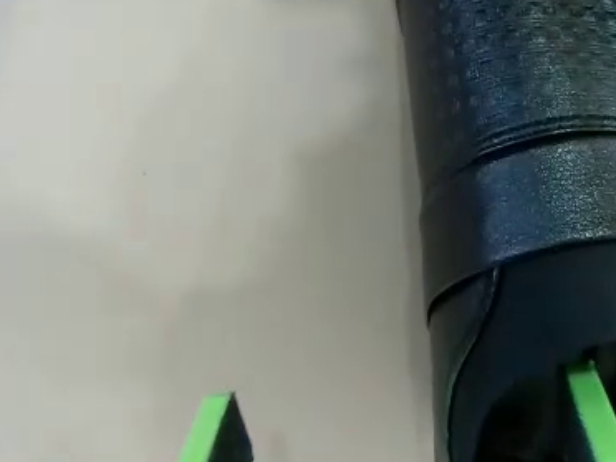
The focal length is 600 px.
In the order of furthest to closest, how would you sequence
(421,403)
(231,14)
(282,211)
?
(421,403) > (282,211) > (231,14)

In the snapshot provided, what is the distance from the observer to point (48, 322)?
0.715 ft

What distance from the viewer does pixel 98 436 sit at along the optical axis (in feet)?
0.774

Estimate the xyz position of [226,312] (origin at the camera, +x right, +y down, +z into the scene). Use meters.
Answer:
(-0.029, 0.029, 0.211)

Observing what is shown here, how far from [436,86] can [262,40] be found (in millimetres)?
68

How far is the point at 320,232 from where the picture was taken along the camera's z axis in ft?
0.652

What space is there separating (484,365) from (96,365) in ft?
0.531

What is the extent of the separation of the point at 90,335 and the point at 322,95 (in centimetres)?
12.5

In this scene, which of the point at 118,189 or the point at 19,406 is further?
the point at 19,406

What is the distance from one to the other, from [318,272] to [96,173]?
0.083 meters

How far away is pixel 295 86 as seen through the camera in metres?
0.183

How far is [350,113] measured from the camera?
7.28 inches

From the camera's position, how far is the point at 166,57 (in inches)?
7.17

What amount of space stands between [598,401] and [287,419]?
0.463ft

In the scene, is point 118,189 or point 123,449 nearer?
point 118,189

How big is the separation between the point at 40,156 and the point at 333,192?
10.3 cm

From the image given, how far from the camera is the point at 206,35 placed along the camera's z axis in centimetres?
17.9

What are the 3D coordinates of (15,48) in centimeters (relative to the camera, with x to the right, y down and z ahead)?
(-10.2, -6.1, 18.3)

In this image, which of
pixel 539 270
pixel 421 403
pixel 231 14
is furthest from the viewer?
pixel 421 403

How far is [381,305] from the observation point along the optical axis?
0.678 ft

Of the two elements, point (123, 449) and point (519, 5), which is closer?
point (519, 5)

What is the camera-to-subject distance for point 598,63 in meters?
0.112

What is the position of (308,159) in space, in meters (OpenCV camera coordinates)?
(0.000, -0.023, 0.191)
